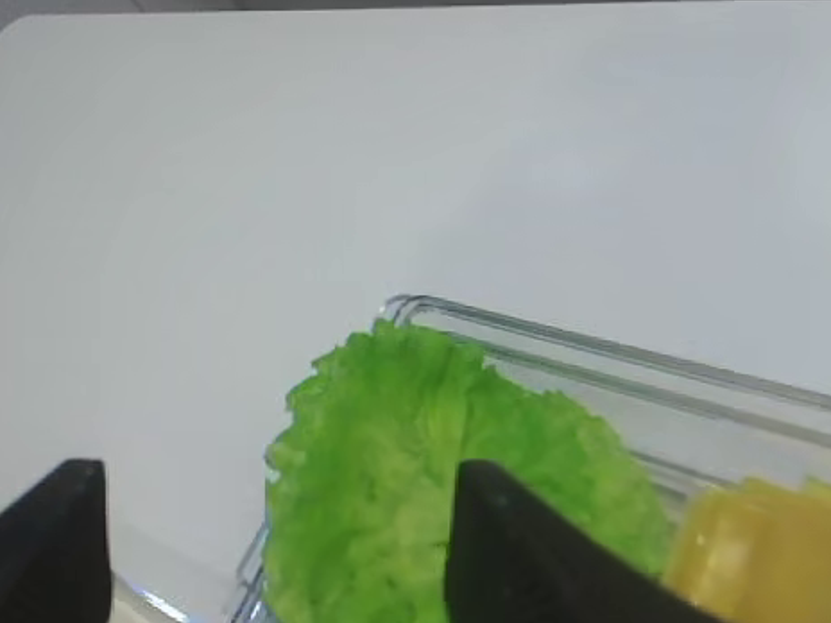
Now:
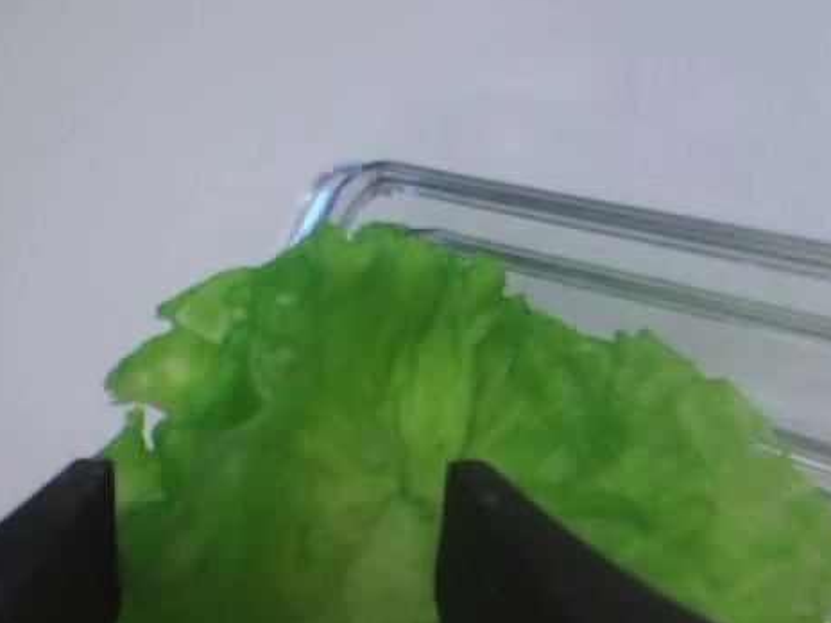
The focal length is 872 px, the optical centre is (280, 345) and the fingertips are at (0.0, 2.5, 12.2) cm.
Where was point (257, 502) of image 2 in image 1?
[343, 458]
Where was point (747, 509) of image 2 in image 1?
[610, 482]
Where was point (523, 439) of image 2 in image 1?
[494, 443]
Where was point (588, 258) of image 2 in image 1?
[530, 351]
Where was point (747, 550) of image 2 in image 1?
[610, 502]
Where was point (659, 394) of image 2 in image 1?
[567, 423]
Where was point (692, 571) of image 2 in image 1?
[582, 511]
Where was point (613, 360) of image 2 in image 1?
[543, 405]
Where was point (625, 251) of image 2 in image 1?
[551, 348]
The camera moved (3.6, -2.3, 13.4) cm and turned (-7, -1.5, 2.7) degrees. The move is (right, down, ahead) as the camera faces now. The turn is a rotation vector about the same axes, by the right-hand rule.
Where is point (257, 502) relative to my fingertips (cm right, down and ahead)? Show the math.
Match in image 1: (343, 458)
Lens distortion: small
With the camera's turn undone = (343, 458) rotated by (7, 1.5, -2.7) degrees = (368, 347)
Shift in y = 347 − 502 = -155 px
Pixels from centre = 347 − 345 = 2 px
Depth = (focal length × move down − pixels from centre × move ahead) / shift = (872 × (-2.3) − 2 × 13.4) / (-155) = (-2005.6 − 26.8) / (-155) = -2032.4 / (-155) = 13.1 cm
Right of the camera = (x − centre x) × depth / focal length = (257 − 280) × 13.1 / 872 = -0.3 cm
Down from the camera = (y − centre y) × depth / focal length = (502 − 345) × 13.1 / 872 = 2.4 cm
Offset = (right, down, depth) − fingertips = (-0.3, 2.4, 13.1) − (0.0, 2.5, 12.2) = (-0.3, -0.1, 0.9) cm
Would the fingertips close on that exact spot? maybe
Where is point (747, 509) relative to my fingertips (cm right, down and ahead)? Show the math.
Match in image 1: (610, 482)
Lens distortion: small
With the camera's turn undone = (610, 482) rotated by (7, 1.5, -2.7) degrees = (636, 359)
Shift in y = 359 − 509 = -150 px
Pixels from centre = 359 − 345 = 14 px
Depth = (focal length × move down − pixels from centre × move ahead) / shift = (872 × (-2.3) − 14 × 13.4) / (-150) = (-2005.6 − 187.6) / (-150) = -2193.2 / (-150) = 14.6 cm
Right of the camera = (x − centre x) × depth / focal length = (747 − 280) × 14.6 / 872 = 7.8 cm
Down from the camera = (y − centre y) × depth / focal length = (509 − 345) × 14.6 / 872 = 2.7 cm
Offset = (right, down, depth) − fingertips = (7.8, 2.7, 14.6) − (0.0, 2.5, 12.2) = (7.8, 0.2, 2.4) cm
Would the fingertips close on that exact spot? no
